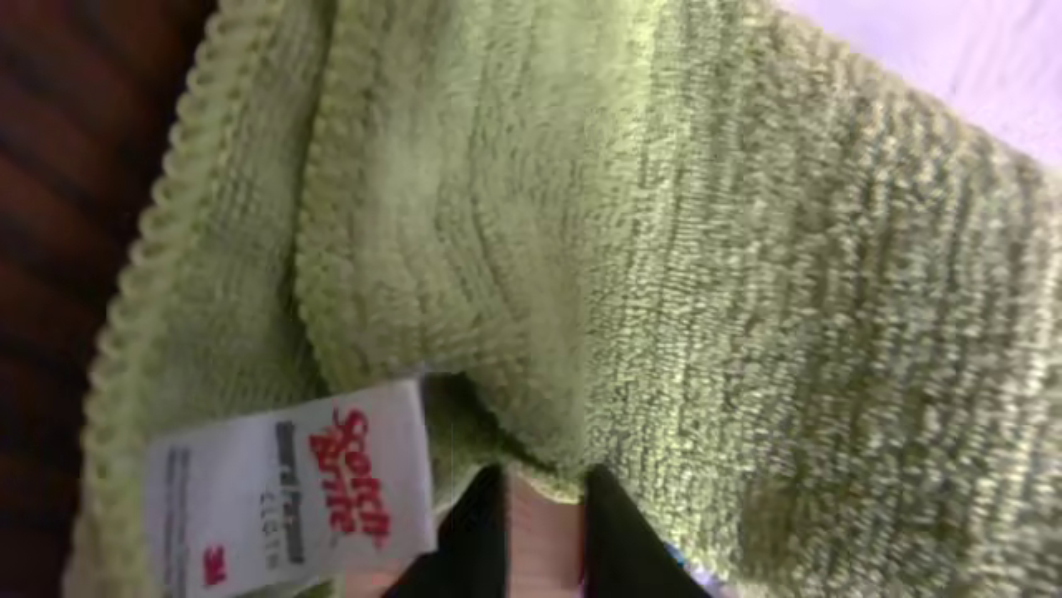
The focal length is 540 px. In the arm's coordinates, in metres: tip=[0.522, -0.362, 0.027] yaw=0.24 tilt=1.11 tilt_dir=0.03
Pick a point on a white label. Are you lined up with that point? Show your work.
White label: pixel (291, 489)
Where the gripper would land if lowered straight down: (508, 482)
Offset right in the image ≈ -0.029 m
Offset up in the image ≈ 0.026 m
Image right, in the arm's axes = (cos(yaw), sin(yaw)) = (cos(0.24), sin(0.24)) = (0.971, 0.238)
Image up, in the arm's axes = (-sin(yaw), cos(yaw)) = (-0.238, 0.971)
Move = offset right · image right + offset up · image up = -0.029 · (0.971, 0.238) + 0.026 · (-0.238, 0.971) = (-0.034, 0.018) m
New position = tip + move = (0.522, -0.362) + (-0.034, 0.018) = (0.488, -0.344) m
Length of the move = √((-0.034)² + 0.018²) = 0.038 m
Lined up (within 0.02 m)? 0.038 ≥ 0.02, so no
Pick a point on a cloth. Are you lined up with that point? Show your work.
Cloth: pixel (664, 218)
Where the gripper would land if lowered straight down: (508, 482)
Offset right in the image ≈ 0.045 m
Offset up in the image ≈ 0.033 m
Image right, in the arm's axes = (cos(yaw), sin(yaw)) = (cos(0.24), sin(0.24)) = (0.971, 0.238)
Image up, in the arm's axes = (-sin(yaw), cos(yaw)) = (-0.238, 0.971)
Move = offset right · image right + offset up · image up = 0.045 · (0.971, 0.238) + 0.033 · (-0.238, 0.971) = (0.036, 0.043) m
New position = tip + move = (0.522, -0.362) + (0.036, 0.043) = (0.558, -0.319) m
Length of the move = √(0.036² + 0.043²) = 0.056 m
Lined up (within 0.02 m)? 0.056 ≥ 0.02, so no
